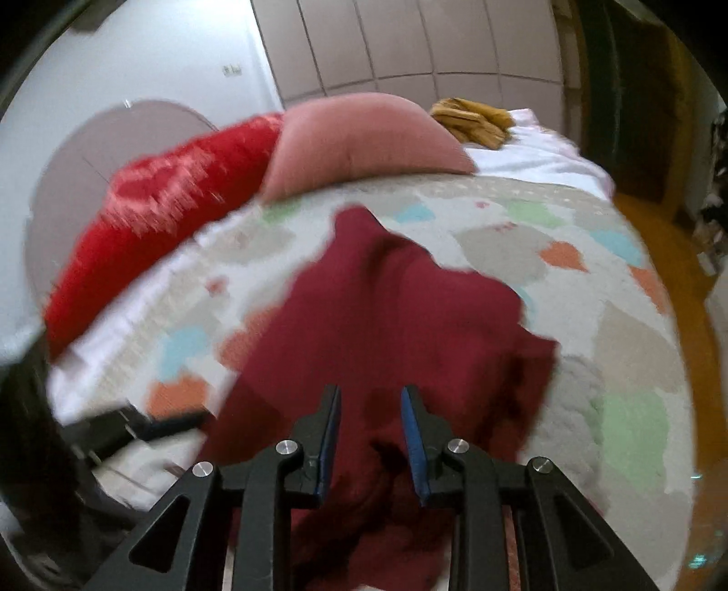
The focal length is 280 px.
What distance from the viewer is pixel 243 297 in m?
0.34

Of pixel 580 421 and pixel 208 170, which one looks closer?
pixel 580 421

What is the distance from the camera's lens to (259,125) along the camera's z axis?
606 millimetres

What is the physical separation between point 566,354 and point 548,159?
556 millimetres

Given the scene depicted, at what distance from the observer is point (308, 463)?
0.07 meters

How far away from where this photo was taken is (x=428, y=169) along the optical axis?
0.46m

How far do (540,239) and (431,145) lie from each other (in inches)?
11.21

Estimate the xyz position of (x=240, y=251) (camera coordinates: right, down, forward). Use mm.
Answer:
(-208, -117, 427)

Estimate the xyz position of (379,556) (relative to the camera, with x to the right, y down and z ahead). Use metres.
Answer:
(0.008, 0.139, 0.123)

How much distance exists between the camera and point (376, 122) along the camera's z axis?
0.42 m

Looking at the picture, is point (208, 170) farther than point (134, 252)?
Yes

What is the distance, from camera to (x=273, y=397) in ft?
0.51

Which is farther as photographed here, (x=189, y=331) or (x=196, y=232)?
(x=196, y=232)

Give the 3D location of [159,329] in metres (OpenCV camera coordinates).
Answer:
(-0.309, 0.012, 0.337)

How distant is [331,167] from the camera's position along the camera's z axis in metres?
0.45

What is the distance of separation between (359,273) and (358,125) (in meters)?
0.40

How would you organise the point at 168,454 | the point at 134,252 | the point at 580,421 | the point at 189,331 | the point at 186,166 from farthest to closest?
the point at 186,166
the point at 134,252
the point at 189,331
the point at 168,454
the point at 580,421

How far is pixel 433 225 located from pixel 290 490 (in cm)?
35.3

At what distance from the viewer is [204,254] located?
44.8 cm

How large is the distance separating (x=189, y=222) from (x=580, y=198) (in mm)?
772

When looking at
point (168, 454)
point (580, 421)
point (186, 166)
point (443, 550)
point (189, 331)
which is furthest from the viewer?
point (186, 166)

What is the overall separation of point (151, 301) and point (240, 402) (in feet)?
1.28

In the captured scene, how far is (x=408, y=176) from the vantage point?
47.2cm
